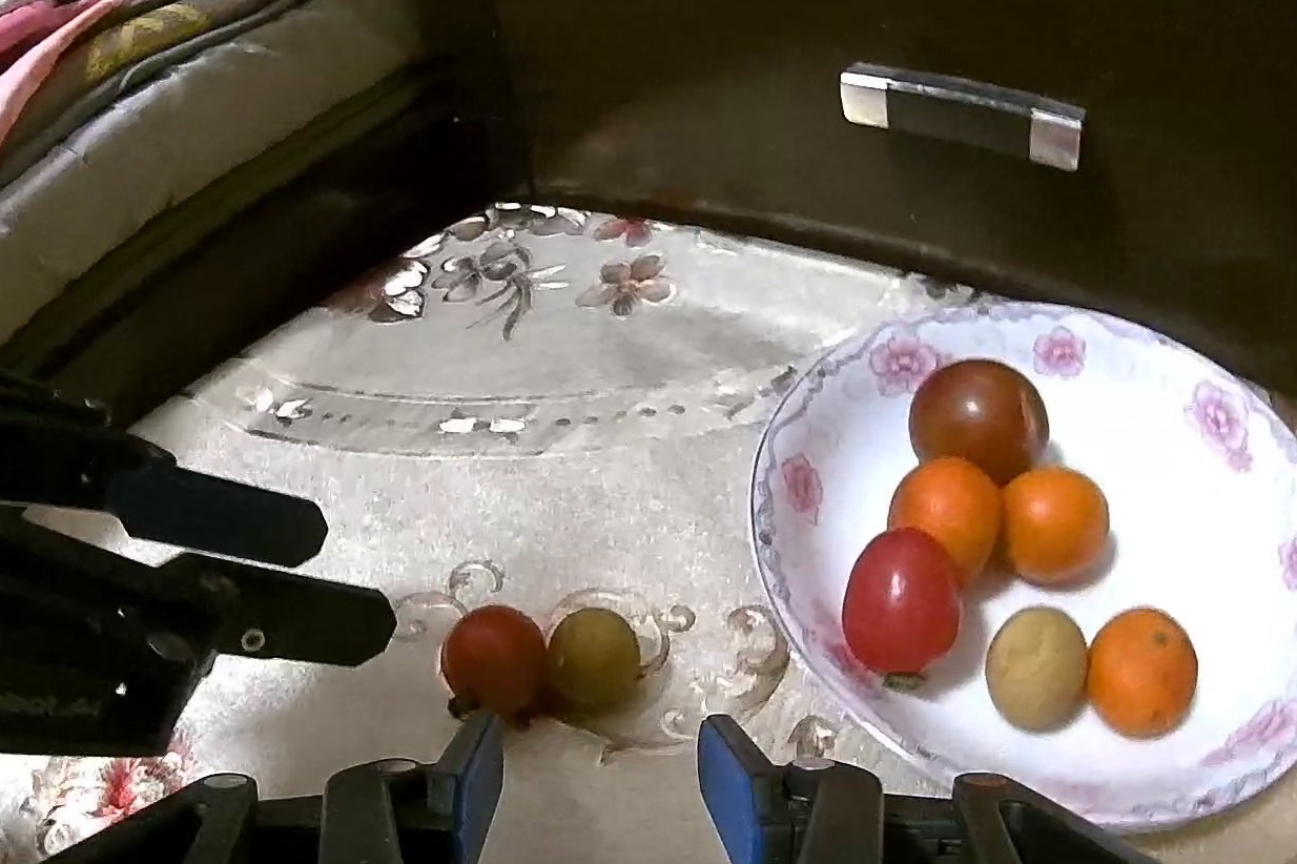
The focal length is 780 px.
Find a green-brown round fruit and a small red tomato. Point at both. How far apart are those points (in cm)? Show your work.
Green-brown round fruit: at (595, 659), depth ~ 19.6 cm
Small red tomato: at (492, 659), depth ~ 19.7 cm
Difference across the image ~ 2.6 cm
Depth difference = 19.7 - 19.6 = 0.1 cm
Total distance = sqrt(difference across the image**2 + depth difference**2) = sqrt(2.6**2 + 0.1**2) = 2.6 cm
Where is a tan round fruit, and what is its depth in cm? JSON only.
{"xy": [1036, 667], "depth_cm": 15.7}
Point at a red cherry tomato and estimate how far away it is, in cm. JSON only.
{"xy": [899, 600], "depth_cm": 16.6}
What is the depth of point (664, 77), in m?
0.29
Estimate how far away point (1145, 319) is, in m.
0.24
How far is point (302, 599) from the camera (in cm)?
15.2
